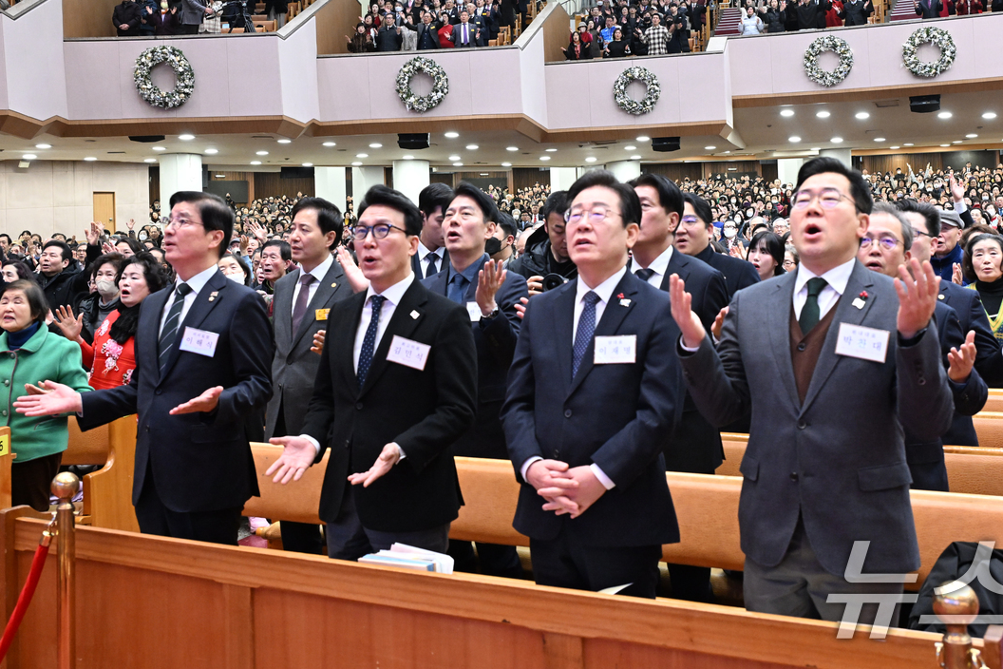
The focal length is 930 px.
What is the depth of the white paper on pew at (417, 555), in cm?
217.2
